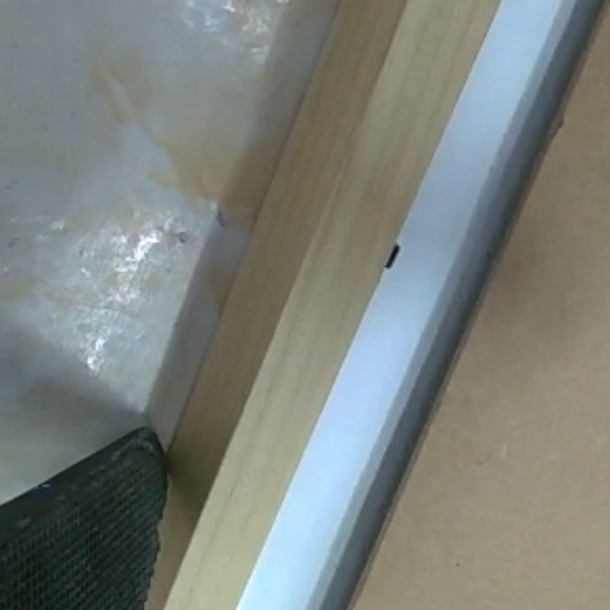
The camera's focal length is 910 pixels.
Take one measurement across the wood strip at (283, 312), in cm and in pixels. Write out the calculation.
Actual span ≈ 1.9 cm
Edge pixels: (235, 292), (349, 339)
Span in the image = √((349 − 235)² + (339 − 292)²) = 123 px
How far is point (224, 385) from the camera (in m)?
0.141
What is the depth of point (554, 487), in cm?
18.8
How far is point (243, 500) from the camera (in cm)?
14.6
